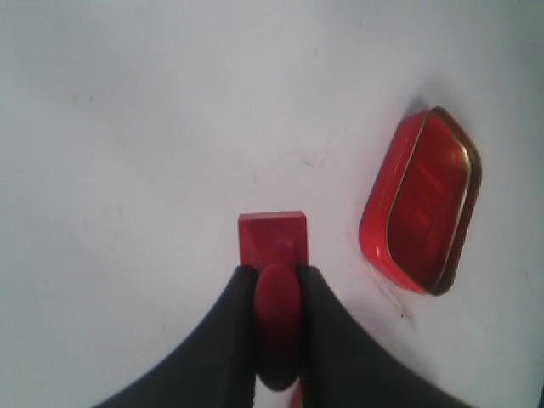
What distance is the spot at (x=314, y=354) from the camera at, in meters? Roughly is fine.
0.08 m
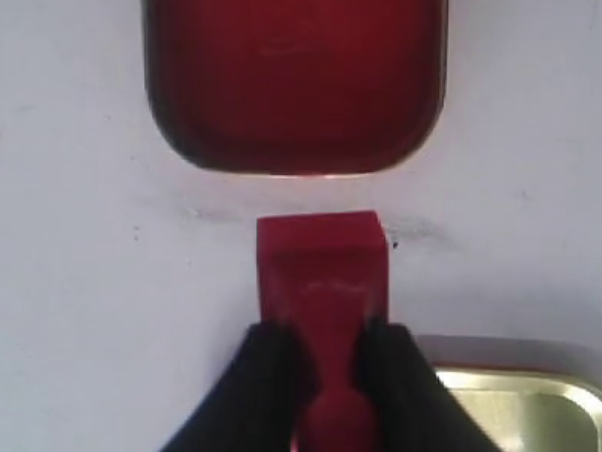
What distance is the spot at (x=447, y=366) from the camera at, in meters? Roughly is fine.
0.24 m
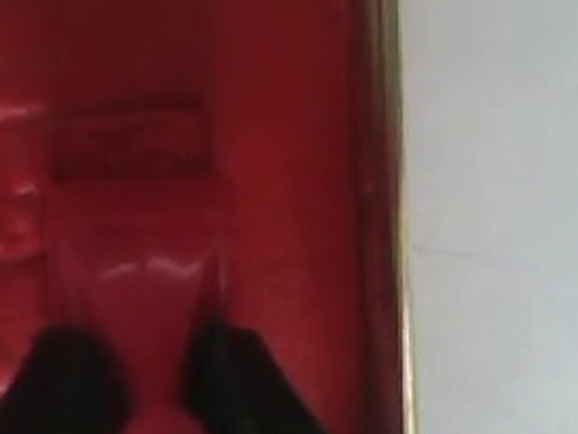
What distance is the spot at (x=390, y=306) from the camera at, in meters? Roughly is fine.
0.15 m
